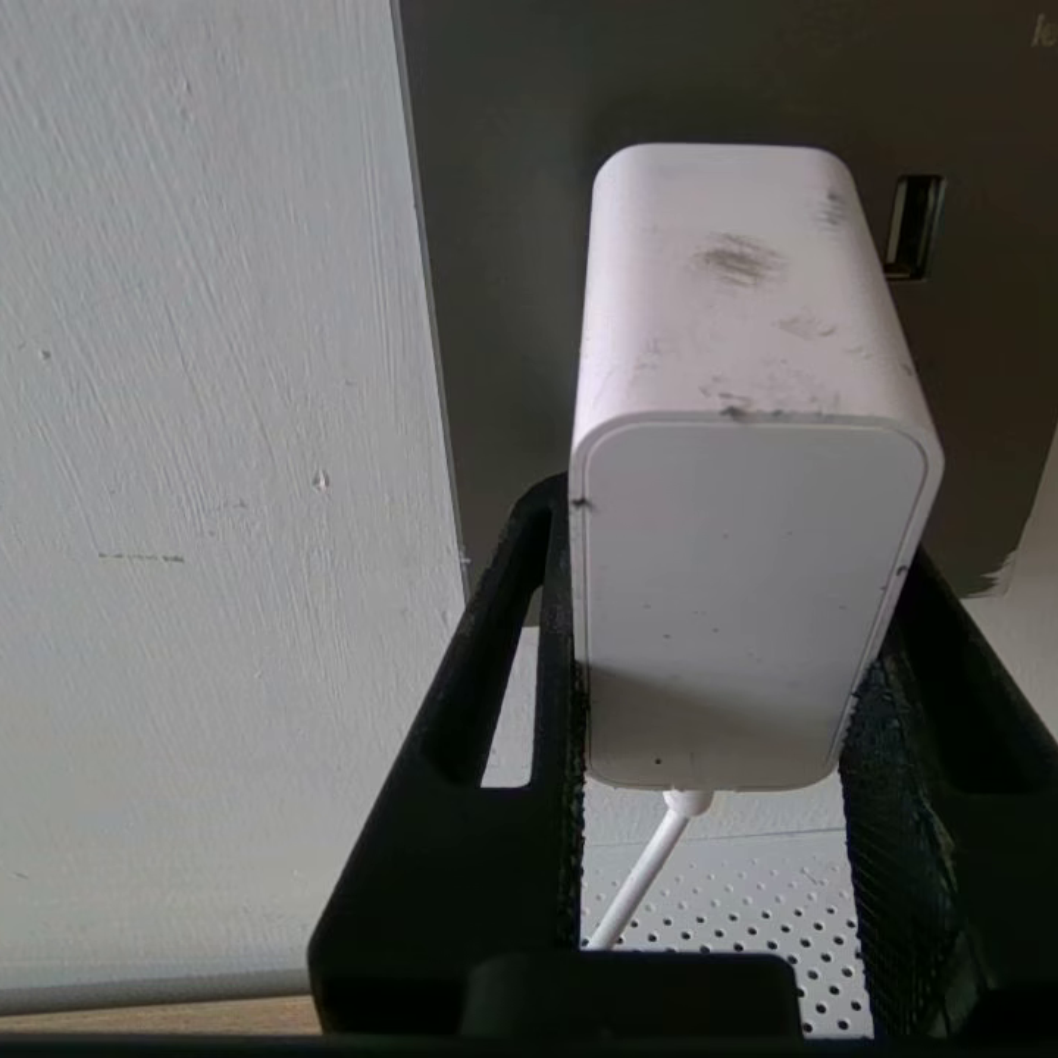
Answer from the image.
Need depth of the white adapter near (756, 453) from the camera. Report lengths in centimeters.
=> 8.1cm
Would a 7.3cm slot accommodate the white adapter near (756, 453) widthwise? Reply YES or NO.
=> YES
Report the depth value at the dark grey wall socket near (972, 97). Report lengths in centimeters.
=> 11.4cm
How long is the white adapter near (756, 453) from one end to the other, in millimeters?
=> 75mm
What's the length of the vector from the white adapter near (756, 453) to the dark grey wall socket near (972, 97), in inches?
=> 2.5in
